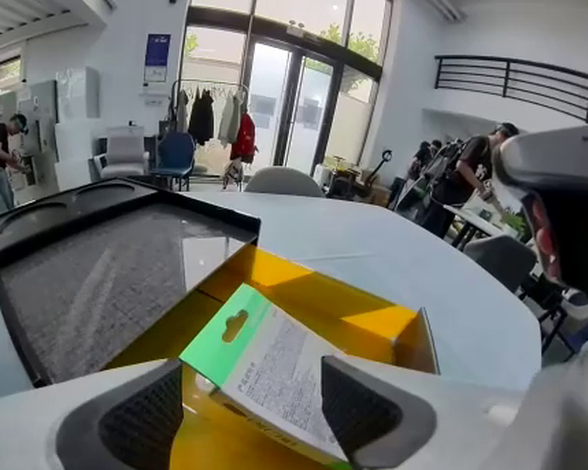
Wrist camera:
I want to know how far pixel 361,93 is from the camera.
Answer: 3.677 meters.
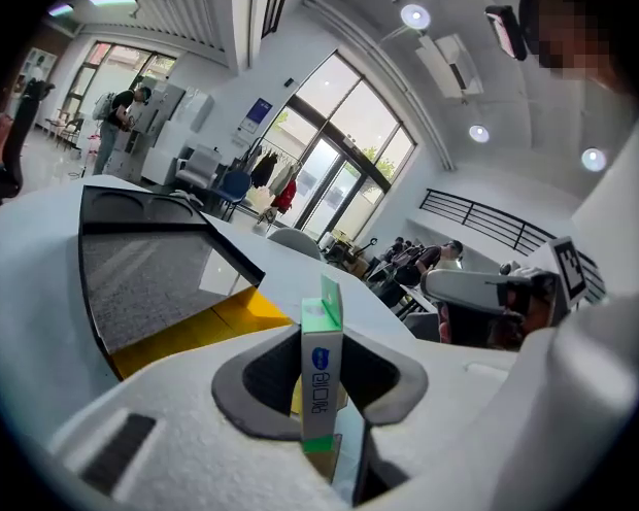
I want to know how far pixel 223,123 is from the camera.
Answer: 1.939 meters.
